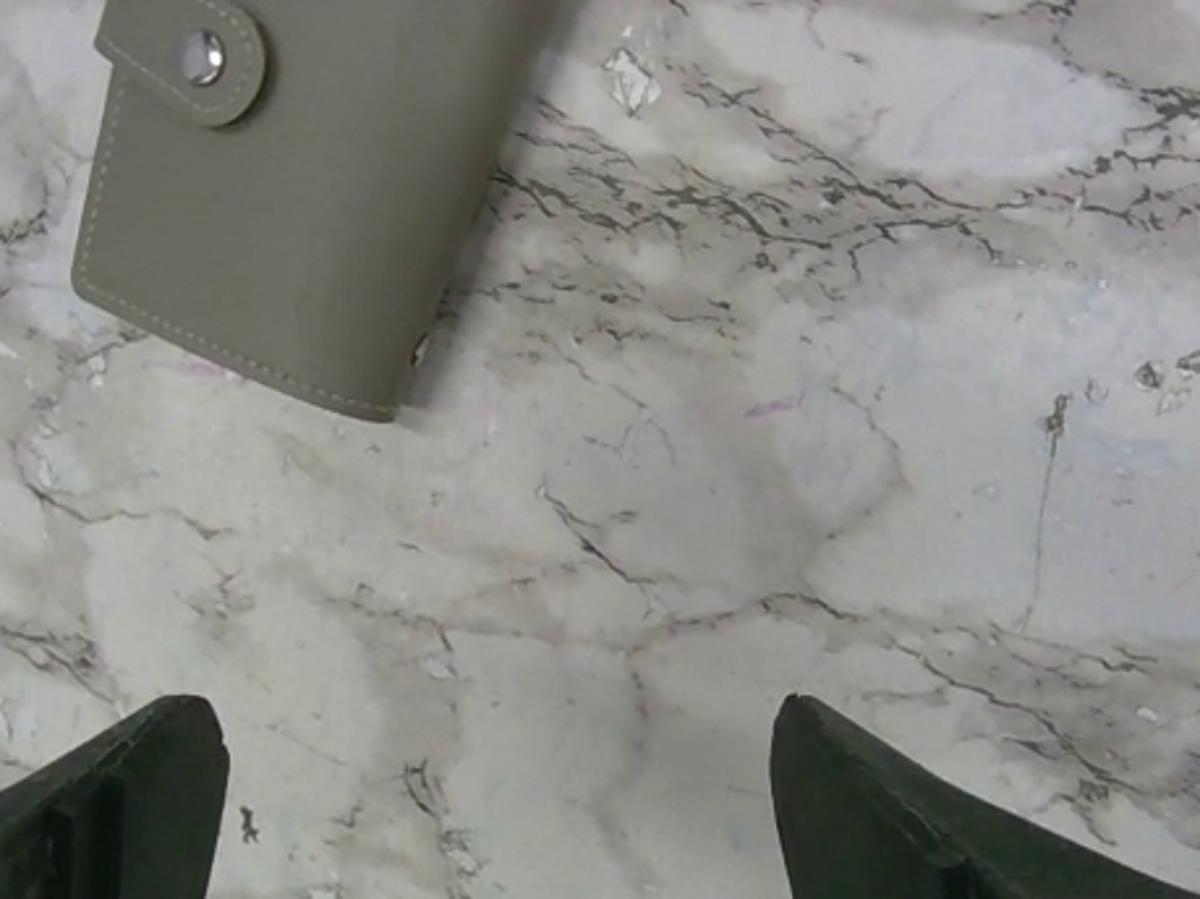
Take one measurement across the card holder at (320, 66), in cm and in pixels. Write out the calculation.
True size ≈ 7.8 cm
Edges: (97, 38), (484, 190)
Size in the image = sqrt((484 - 97)^2 + (190 - 38)^2) = 416 px
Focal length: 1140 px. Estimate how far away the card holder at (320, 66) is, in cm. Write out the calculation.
Distance from the camera = focal length * true size / size in the image = 1140 * 7.8 / 416 = 21.4 cm
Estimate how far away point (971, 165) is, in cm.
19.8
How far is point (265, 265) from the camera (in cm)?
21.2
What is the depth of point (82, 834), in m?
0.103
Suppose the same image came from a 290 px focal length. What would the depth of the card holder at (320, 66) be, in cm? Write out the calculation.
Distance from the camera = focal length * true size / size in the image = 290 * 7.8 / 416 = 5.4 cm
